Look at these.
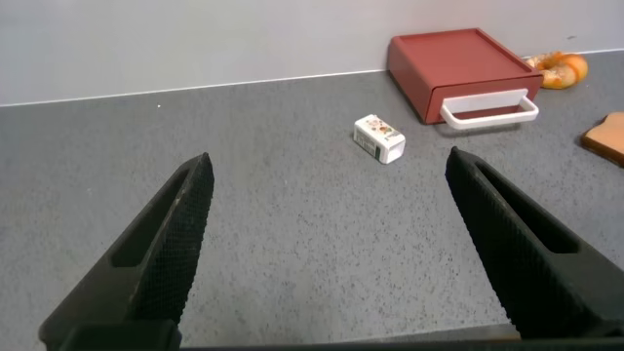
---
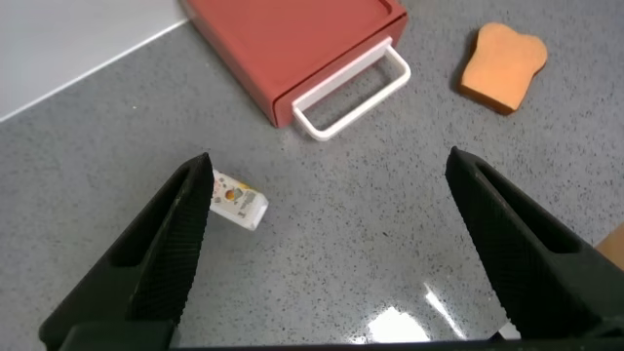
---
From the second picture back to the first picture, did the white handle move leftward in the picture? no
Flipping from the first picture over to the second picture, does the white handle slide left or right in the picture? left
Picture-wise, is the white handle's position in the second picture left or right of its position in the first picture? left
